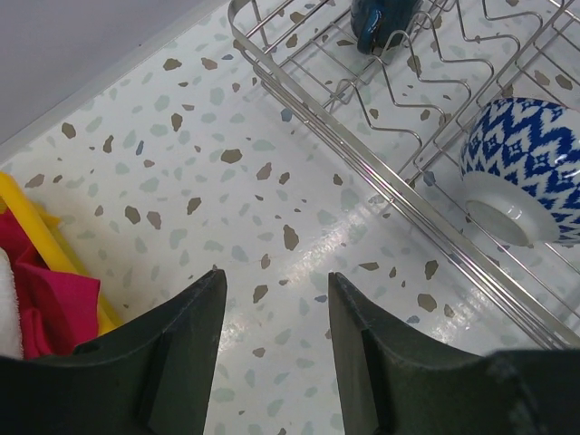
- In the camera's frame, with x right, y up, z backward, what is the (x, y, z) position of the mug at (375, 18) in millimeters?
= (69, 174, -302)
